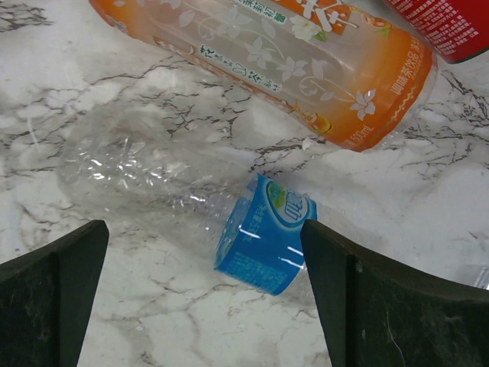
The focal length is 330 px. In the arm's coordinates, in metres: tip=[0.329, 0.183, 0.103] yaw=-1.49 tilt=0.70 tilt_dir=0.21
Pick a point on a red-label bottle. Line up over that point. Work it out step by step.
Red-label bottle: at (464, 18)
Spot straight below the gripper: (219, 189)
Offset right in the picture ≈ 0.121 m
Offset up in the picture ≈ 0.094 m
Picture right, in the arm's axes = (cos(yaw), sin(yaw)) = (cos(-1.49), sin(-1.49)) = (0.081, -0.997)
Picture up, in the arm's axes = (-sin(yaw), cos(yaw)) = (0.997, 0.081)
Move = offset right × picture right + offset up × picture up = 0.121 × (0.081, -0.997) + 0.094 × (0.997, 0.081) = (0.104, -0.113) m
Target = tip + move = (0.329, 0.183) + (0.104, -0.113) = (0.433, 0.070) m
Distance to move = √(0.104² + (-0.113)²) = 0.154 m
Already lined up (within 0.02 m)? 0.154 ≥ 0.02, so no
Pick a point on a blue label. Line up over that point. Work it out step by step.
Blue label: at (265, 238)
Spot straight below the gripper: (219, 189)
Offset right in the picture ≈ 0.030 m
Offset up in the picture ≈ -0.014 m
Picture right, in the arm's axes = (cos(yaw), sin(yaw)) = (cos(-1.49), sin(-1.49)) = (0.081, -0.997)
Picture up, in the arm's axes = (-sin(yaw), cos(yaw)) = (0.997, 0.081)
Move = offset right × picture right + offset up × picture up = 0.030 × (0.081, -0.997) + (-0.014) × (0.997, 0.081) = (-0.012, -0.031) m
Target = tip + move = (0.329, 0.183) + (-0.012, -0.031) = (0.317, 0.152) m
Distance to move = √((-0.012)² + (-0.031)²) = 0.033 m
Already lined up (within 0.02 m)? 0.033 ≥ 0.02, so no
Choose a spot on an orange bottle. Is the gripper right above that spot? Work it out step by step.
Orange bottle: at (288, 54)
Spot straight below the gripper: (219, 189)
Offset right in the picture ≈ 0.039 m
Offset up in the picture ≈ 0.077 m
Picture right, in the arm's axes = (cos(yaw), sin(yaw)) = (cos(-1.49), sin(-1.49)) = (0.081, -0.997)
Picture up, in the arm's axes = (-sin(yaw), cos(yaw)) = (0.997, 0.081)
Move = offset right × picture right + offset up × picture up = 0.039 × (0.081, -0.997) + 0.077 × (0.997, 0.081) = (0.080, -0.033) m
Target = tip + move = (0.329, 0.183) + (0.080, -0.033) = (0.409, 0.150) m
Distance to move = √(0.080² + (-0.033)²) = 0.087 m
Lined up (within 0.02 m)? 0.087 ≥ 0.02, so no
